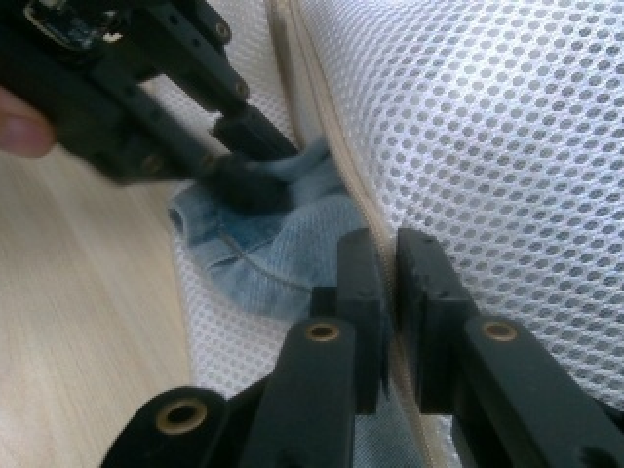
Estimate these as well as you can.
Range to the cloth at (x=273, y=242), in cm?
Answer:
The cloth at (x=273, y=242) sits about 17.3 cm away.
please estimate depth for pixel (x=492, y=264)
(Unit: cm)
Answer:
I'd say 10.2 cm.
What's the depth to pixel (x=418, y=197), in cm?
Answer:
About 10.7 cm from the camera.
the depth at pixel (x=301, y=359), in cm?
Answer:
Its depth is about 6.2 cm.
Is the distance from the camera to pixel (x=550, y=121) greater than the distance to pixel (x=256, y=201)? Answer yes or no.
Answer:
no
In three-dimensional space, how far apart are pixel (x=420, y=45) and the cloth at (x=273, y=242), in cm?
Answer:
I'd say 9.3 cm.
